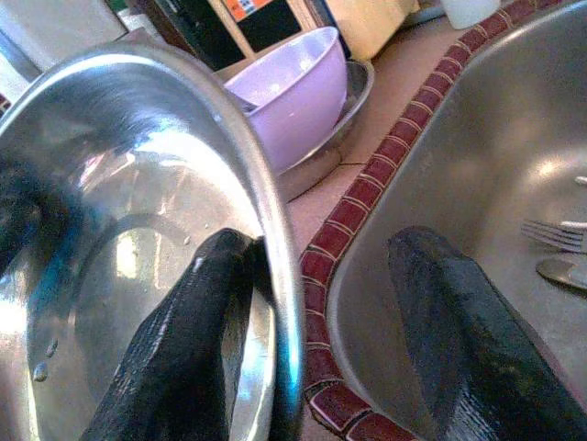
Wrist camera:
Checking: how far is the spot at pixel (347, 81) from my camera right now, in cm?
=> 26.1 cm, roughly.
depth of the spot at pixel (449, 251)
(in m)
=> 0.082 m from the camera.
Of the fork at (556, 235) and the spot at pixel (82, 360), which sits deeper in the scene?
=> The more distant is the fork at (556, 235).
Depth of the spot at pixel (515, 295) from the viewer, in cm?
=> It's roughly 28.0 cm from the lens.
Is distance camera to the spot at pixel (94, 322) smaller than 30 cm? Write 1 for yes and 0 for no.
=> 1
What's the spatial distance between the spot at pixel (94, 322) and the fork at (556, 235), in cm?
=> It's about 33.4 cm.
